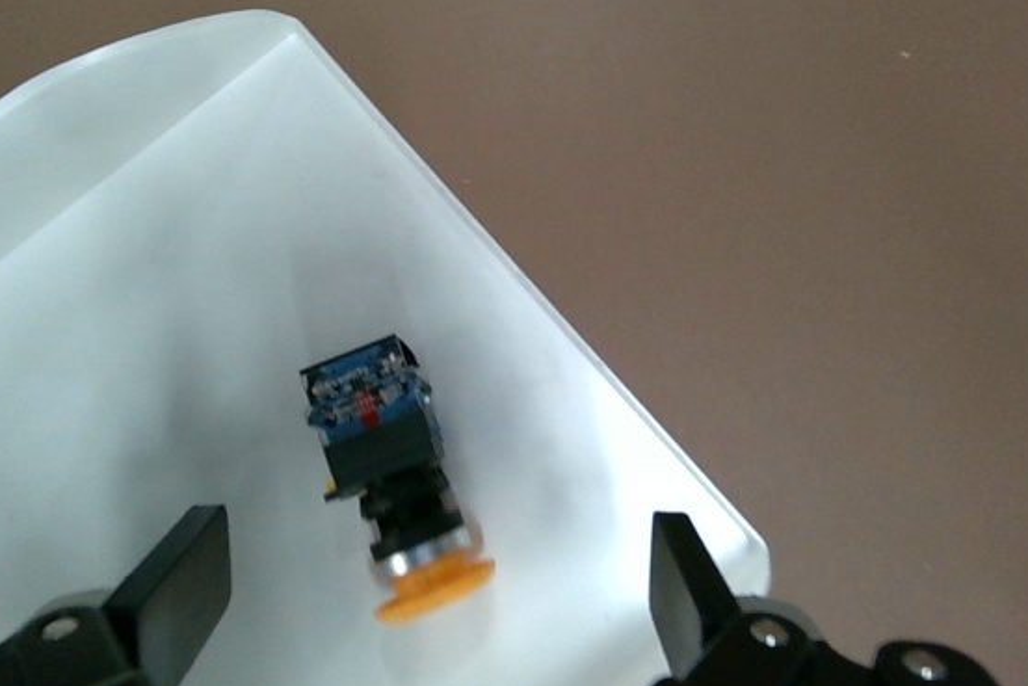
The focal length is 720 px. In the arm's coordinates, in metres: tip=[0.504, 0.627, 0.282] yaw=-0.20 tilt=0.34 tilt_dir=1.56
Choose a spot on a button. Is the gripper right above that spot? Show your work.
Button: at (382, 463)
Where the gripper would land: (476, 495)
Error right in the image ~ -0.026 m
Error up in the image ~ 0.012 m
Image right, in the arm's axes = (cos(yaw), sin(yaw)) = (cos(-0.20), sin(-0.20)) = (0.980, -0.199)
Image up, in the arm's axes = (-sin(yaw), cos(yaw)) = (0.199, 0.980)
Move = error right * image right + error up * image up = -0.026 * (0.980, -0.199) + 0.012 * (0.199, 0.980) = (-0.023, 0.017) m
Goal = tip + move = (0.504, 0.627) + (-0.023, 0.017) = (0.481, 0.644) m
Distance to move = sqrt((-0.023)**2 + 0.017**2) = 0.029 m
Lined up (within 0.02 m)? 0.029 >= 0.02, so no
